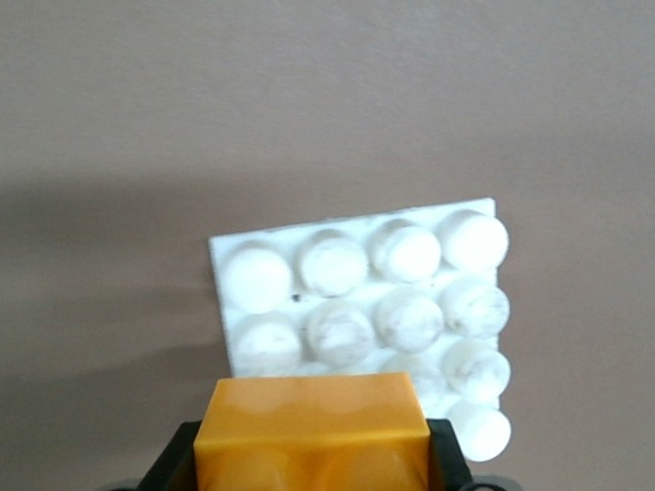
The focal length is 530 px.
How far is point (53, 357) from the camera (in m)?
0.22
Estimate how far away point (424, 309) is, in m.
0.23
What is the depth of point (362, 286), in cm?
23.3
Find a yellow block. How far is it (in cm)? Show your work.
Position in the image: (302, 456)
Endpoints: (197, 469), (426, 467)
Apparent size = √((426 - 197)² + (469 - 467)²) = 229 px
True size ≈ 6.0 cm
Depth = focal length · true size / apparent size = 530 · 6.0 / 229 = 13.9 cm
